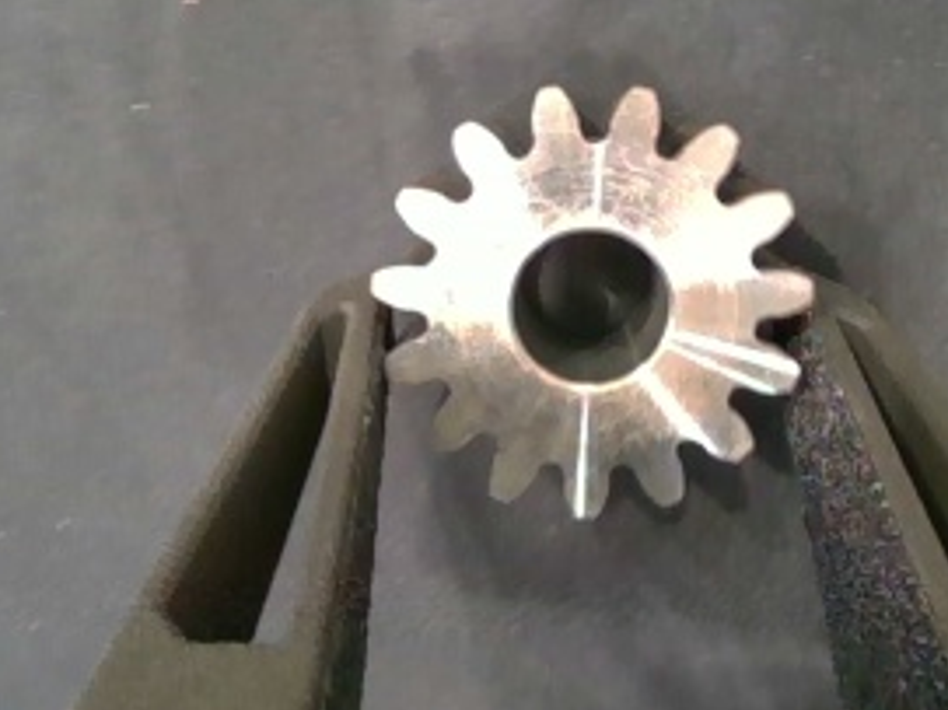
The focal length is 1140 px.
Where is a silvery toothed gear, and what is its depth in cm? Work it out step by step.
Location: (592, 292)
Endpoints: (478, 123), (697, 444)
Span in pixels = √((697 - 478)² + (444 - 123)²) = 389 px
Actual span ≈ 3.9 cm
Depth = focal length × actual span / span in pixels = 1140 × 3.9 / 389 = 11.4 cm
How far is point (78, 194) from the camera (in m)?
0.14
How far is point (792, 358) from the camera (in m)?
0.12
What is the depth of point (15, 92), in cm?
13.7
